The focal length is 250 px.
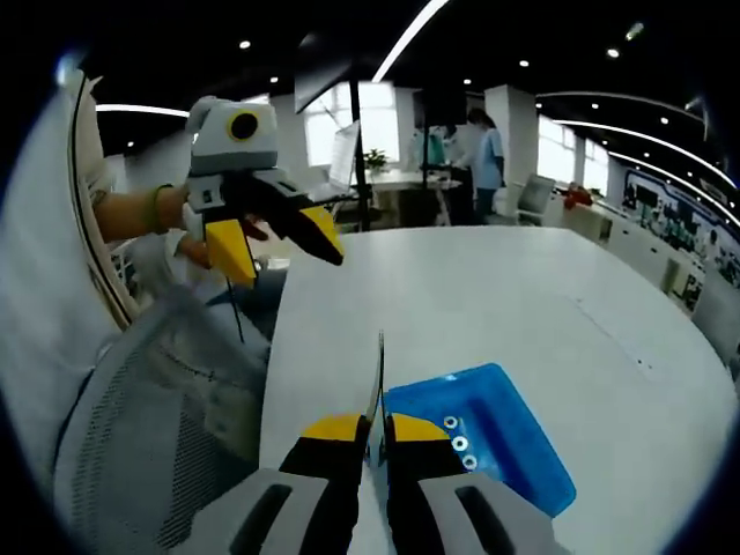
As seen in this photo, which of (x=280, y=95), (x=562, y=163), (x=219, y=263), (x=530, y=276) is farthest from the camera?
(x=562, y=163)

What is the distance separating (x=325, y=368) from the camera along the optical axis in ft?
0.964

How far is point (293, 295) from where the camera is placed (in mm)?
440

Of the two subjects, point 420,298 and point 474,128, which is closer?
point 420,298

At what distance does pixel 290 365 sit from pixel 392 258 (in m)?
0.349

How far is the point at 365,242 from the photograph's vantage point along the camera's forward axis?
65.1cm

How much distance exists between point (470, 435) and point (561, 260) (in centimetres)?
60.4

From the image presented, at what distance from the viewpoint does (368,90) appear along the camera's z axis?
2.938 metres

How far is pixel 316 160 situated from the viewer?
11.474 feet

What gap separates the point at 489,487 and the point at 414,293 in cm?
39.1

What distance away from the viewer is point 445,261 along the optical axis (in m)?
0.535

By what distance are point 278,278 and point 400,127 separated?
372.6 centimetres

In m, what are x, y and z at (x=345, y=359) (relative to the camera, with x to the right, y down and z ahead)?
(-0.036, 0.081, 0.306)

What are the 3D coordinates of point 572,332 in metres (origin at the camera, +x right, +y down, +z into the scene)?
(0.338, 0.062, 0.308)

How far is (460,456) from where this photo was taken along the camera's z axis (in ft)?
0.605

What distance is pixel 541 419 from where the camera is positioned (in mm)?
201

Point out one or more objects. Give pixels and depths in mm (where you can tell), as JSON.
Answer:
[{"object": "grey mesh chair", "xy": [152, 428]}, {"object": "tweezers", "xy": [378, 370]}, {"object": "container", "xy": [508, 445], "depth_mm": 178}]

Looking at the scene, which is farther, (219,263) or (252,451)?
(252,451)
